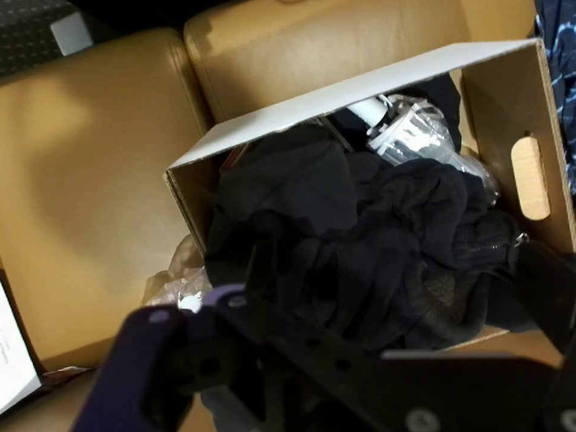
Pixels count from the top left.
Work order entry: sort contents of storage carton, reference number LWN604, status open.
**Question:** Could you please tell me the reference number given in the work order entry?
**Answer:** The reference number is LWN604.

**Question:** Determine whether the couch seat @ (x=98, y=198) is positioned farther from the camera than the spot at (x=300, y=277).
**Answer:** yes

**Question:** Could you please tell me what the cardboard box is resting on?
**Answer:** Tan cushioned seating

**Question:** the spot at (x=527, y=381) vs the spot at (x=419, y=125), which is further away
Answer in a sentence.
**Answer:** I think the spot at (x=419, y=125).

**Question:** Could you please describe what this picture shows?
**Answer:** An open cardboard box holding black fabric and a clear plastic-wrapped item sits on tan cushioned seating, with part of a dark gripper in the foreground.

